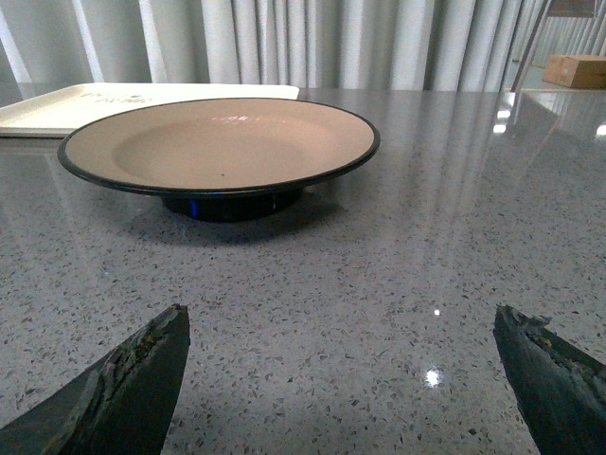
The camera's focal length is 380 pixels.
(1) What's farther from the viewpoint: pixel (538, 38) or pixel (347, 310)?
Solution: Pixel (538, 38)
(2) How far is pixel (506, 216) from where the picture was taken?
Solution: 268 mm
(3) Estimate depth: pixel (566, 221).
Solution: 262 mm
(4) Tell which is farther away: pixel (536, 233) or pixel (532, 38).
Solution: Pixel (532, 38)
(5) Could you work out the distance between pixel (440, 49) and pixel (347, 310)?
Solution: 636 mm
